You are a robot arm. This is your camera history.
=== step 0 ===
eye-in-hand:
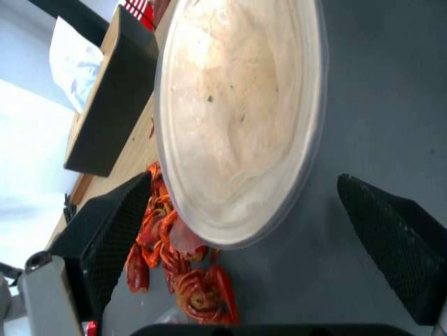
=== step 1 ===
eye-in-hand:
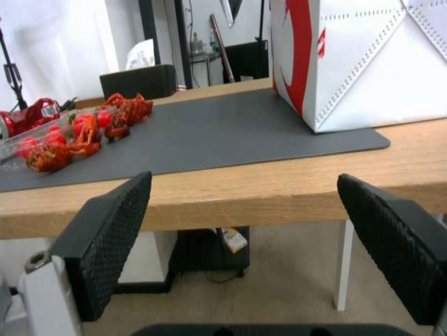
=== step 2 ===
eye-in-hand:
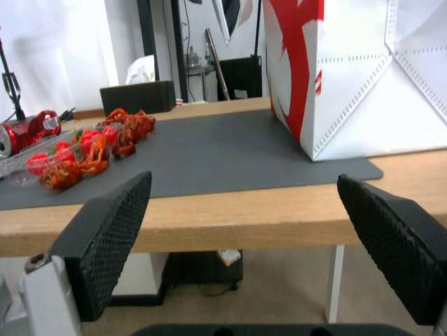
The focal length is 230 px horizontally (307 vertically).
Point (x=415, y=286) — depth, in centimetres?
Around 7.4 cm

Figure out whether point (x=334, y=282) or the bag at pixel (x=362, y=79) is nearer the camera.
The bag at pixel (x=362, y=79)

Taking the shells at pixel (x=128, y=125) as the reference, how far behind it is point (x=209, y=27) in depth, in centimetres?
Around 226.4 cm

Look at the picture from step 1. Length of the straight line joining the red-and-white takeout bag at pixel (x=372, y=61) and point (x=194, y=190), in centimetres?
Around 21.9 cm

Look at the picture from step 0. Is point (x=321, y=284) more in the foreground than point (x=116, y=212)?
No

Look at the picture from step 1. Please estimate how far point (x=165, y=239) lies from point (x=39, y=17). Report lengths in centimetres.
Around 90.3 cm

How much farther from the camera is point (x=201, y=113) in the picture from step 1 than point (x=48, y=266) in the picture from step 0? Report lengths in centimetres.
38.7 cm

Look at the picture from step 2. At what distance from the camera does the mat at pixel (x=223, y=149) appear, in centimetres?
Around 37.6 cm

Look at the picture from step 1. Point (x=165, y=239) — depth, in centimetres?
Around 125.4 cm

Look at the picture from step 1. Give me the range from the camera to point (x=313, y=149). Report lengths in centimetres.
Around 23.3 cm

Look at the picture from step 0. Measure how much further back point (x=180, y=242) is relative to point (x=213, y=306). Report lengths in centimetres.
Around 3.4 cm

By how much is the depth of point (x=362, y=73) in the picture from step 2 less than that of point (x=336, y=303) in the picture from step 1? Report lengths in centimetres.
75.0 cm

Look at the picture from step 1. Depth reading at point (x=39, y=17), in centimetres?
Around 81.9 cm

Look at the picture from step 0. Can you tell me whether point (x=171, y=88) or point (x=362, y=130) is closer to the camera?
Point (x=362, y=130)

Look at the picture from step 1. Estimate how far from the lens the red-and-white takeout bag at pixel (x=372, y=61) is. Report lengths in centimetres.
Around 24.4 cm

